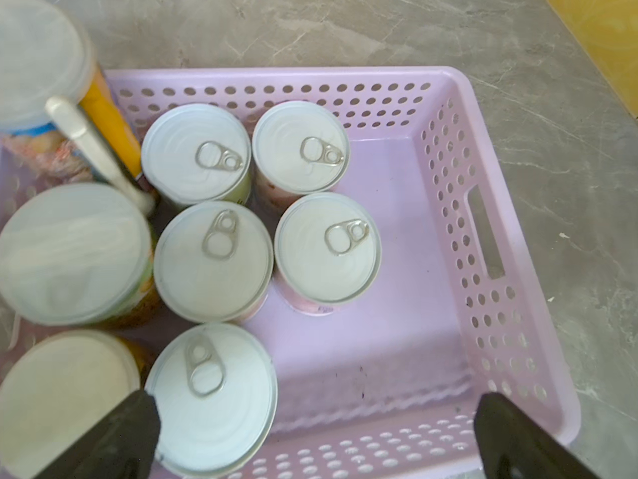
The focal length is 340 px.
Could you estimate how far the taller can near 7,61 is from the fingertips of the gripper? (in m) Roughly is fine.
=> 0.19 m
